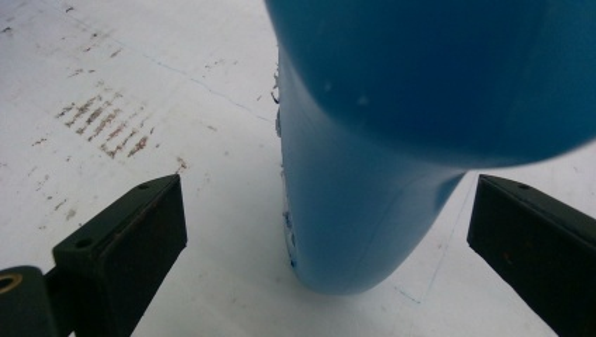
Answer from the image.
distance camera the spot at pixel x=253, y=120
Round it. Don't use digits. Twenty centimetres.
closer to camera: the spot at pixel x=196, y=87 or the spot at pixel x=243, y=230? The spot at pixel x=243, y=230.
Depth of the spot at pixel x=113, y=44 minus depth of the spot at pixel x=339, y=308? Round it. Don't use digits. Nine centimetres.
